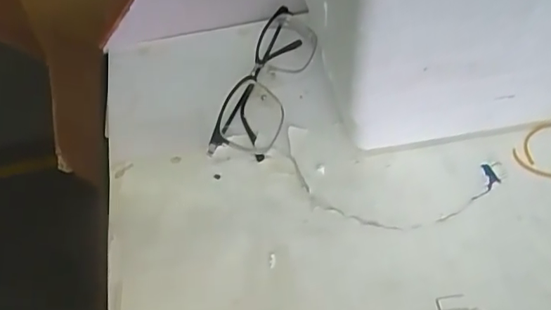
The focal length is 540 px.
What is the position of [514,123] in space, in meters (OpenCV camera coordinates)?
(0.155, -0.020, 0.363)

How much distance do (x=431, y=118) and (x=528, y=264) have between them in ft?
0.331

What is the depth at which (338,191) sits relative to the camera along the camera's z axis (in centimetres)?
34.8

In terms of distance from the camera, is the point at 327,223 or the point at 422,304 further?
the point at 327,223

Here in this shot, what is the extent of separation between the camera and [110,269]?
1.020 feet

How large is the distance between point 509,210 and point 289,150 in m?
0.140

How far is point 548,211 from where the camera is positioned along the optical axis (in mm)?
329

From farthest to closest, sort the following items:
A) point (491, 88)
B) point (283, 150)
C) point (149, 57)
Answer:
point (149, 57) → point (283, 150) → point (491, 88)

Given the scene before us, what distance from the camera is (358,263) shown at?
31.5 cm

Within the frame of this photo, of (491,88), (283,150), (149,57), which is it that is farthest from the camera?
(149,57)

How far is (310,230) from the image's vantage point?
1.080 ft

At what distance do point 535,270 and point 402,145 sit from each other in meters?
0.107

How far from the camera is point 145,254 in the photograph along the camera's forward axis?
12.54 inches

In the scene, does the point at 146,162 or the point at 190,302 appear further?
the point at 146,162

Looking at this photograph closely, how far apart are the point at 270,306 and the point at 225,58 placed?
0.803 feet

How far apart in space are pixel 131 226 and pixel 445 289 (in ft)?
0.614

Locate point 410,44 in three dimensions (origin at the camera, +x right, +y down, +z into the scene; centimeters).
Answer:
(7.0, -5.7, 28.8)

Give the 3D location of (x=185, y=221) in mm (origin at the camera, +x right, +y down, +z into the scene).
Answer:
(-55, 41, 333)

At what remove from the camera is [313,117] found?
16.14 inches

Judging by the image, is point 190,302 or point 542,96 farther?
point 542,96

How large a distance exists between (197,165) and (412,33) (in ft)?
0.536

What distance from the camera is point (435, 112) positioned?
0.339m

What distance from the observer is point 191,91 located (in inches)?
19.48
